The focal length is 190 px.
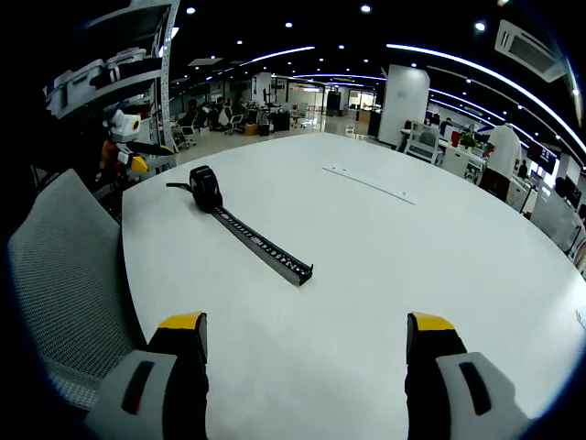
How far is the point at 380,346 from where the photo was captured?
0.589 feet

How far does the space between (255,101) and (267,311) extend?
6.185 meters

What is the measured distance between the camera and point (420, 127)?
2.128 m

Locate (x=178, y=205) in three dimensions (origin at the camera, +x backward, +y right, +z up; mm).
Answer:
(-397, -289, 46)

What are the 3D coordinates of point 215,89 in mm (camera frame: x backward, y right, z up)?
(-4922, -2823, 4561)

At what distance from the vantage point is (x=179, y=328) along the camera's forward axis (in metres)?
0.080

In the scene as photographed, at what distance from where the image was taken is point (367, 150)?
34.74 inches

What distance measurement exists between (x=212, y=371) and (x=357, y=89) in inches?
288.71

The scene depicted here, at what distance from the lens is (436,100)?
13.706 feet

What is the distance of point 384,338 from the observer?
0.612ft

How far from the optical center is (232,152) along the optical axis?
0.747m

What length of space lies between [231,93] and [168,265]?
693.8cm

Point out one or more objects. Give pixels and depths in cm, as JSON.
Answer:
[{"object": "blade", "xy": [261, 245], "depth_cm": 29.7}, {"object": "case", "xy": [206, 187], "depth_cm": 34.9}]

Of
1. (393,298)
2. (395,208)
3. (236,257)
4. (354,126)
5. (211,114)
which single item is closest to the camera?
(393,298)

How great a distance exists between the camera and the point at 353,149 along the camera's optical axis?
0.869 m

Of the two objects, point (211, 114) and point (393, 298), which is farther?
point (211, 114)

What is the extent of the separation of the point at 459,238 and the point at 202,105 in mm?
6714

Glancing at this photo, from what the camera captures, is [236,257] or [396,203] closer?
[236,257]
